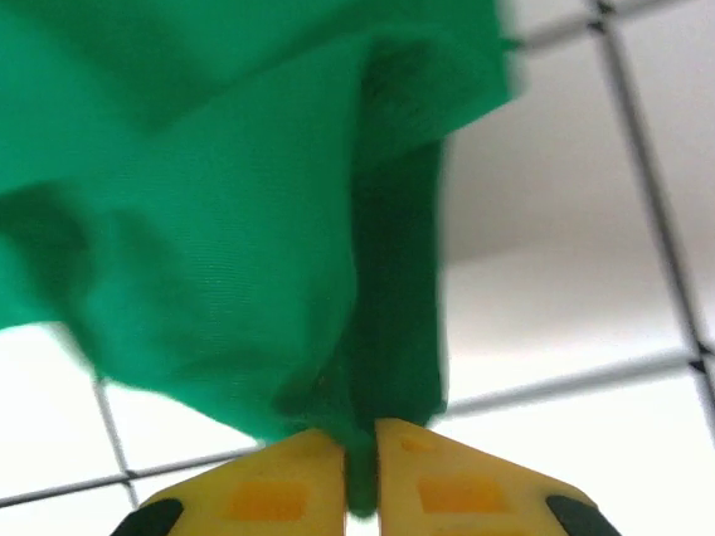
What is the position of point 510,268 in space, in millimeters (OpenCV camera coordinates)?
(46, 0, 150)

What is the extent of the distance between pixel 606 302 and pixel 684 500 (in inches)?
2.45

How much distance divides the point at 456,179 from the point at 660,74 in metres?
0.061

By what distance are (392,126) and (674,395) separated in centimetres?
11.3

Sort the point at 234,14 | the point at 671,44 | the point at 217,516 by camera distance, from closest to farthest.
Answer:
the point at 217,516 < the point at 671,44 < the point at 234,14

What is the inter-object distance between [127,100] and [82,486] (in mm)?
148

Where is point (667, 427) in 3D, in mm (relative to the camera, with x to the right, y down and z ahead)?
(90, 46, 145)

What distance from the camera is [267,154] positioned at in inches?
4.32

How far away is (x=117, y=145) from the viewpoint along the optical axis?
0.550 ft

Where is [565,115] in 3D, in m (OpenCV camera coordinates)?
(0.060, -0.044, 0.142)

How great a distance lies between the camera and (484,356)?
0.506ft

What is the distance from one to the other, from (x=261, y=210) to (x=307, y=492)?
2.40 inches

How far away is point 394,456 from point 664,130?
0.397 feet

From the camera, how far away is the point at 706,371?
0.463 ft

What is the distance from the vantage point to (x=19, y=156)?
0.179m

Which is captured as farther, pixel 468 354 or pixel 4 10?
pixel 4 10

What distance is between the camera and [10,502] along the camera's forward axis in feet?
0.662

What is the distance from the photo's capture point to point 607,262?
0.144 metres

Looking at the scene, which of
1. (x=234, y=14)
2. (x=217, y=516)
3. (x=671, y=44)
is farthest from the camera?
(x=234, y=14)

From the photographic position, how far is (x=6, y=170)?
0.181 meters

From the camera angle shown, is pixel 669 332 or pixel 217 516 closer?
pixel 217 516

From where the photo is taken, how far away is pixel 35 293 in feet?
0.572

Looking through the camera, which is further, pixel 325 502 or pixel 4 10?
pixel 4 10
